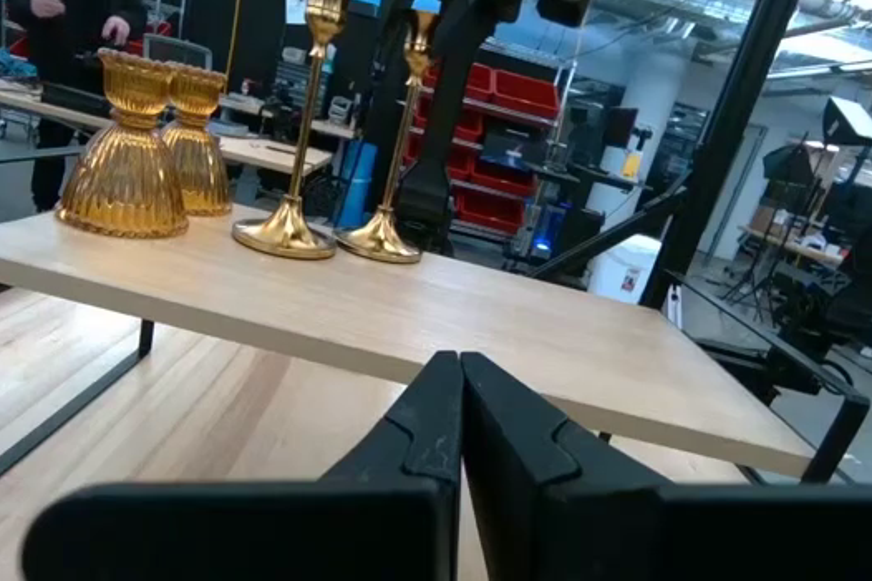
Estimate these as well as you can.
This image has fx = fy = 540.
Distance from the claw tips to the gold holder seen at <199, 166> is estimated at 30.7cm.
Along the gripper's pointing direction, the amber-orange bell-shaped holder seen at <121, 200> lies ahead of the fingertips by 18.7cm.
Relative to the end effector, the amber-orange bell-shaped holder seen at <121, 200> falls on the left.
